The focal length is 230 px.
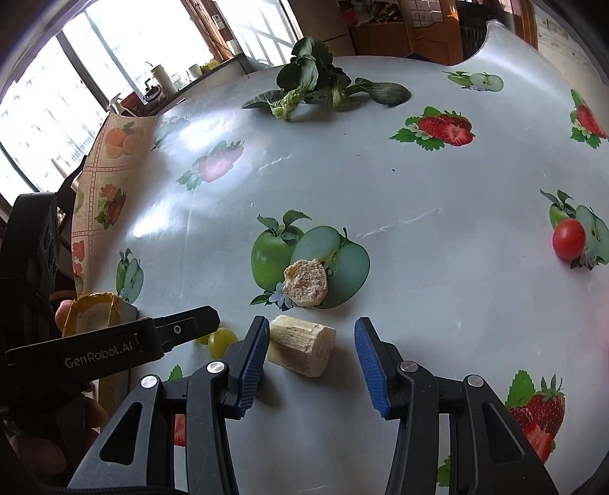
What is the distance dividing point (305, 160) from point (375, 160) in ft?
0.219

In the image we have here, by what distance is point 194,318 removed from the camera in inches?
5.13

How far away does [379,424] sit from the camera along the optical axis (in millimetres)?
104

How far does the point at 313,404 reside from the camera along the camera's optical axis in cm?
12.4

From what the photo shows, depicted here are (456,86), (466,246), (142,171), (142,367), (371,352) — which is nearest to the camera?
(371,352)

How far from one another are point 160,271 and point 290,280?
0.553 feet

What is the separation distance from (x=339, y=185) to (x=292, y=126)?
11.3cm

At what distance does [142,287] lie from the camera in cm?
22.5

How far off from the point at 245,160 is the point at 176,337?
0.638 ft

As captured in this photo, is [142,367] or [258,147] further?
[258,147]

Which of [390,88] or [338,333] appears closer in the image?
[338,333]

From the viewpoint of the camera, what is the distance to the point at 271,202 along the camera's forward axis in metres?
0.198

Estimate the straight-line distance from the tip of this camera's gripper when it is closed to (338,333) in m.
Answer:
0.022

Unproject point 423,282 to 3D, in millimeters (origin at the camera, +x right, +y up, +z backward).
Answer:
(71, -13, -136)

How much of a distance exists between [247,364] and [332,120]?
0.250 metres

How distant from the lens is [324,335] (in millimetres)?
124

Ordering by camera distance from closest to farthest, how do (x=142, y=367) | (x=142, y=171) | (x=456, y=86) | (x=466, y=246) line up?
(x=466, y=246), (x=142, y=367), (x=456, y=86), (x=142, y=171)

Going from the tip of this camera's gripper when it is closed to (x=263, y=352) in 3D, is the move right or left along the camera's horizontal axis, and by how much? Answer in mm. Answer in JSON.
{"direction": "left", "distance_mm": 23}

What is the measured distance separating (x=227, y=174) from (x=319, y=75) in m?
0.161

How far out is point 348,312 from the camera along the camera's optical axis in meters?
0.146

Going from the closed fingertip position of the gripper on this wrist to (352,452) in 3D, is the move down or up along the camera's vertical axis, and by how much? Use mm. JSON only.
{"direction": "down", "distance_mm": 72}

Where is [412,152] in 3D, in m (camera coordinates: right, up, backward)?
(0.091, 0.098, -0.180)

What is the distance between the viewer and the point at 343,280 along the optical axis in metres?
0.156

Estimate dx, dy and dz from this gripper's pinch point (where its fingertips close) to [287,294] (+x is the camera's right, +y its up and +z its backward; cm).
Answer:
(-1.6, 1.5, -2.1)

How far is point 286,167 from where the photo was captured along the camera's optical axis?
0.212 m

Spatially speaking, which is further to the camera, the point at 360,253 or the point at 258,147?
the point at 258,147

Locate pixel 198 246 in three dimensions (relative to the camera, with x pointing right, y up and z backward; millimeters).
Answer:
(-109, 15, -209)
